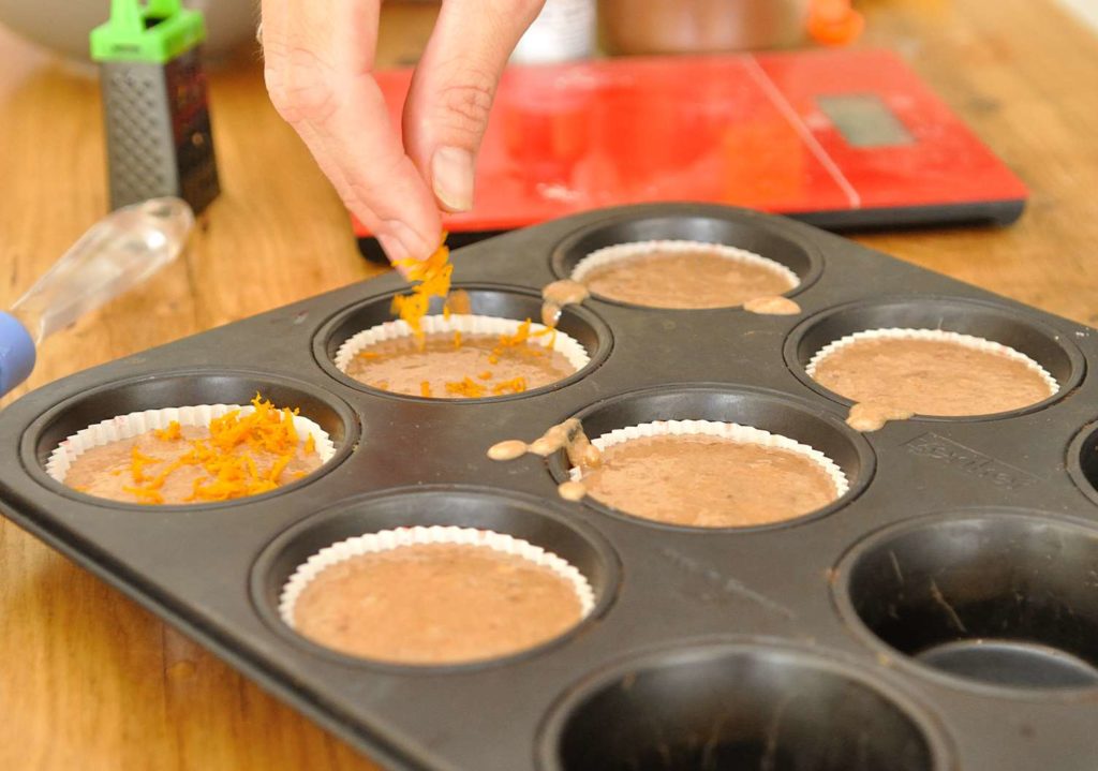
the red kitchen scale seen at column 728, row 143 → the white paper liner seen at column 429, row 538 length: 0.24m
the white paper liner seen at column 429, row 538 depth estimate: 0.48m
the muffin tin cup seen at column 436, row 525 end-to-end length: 0.07m
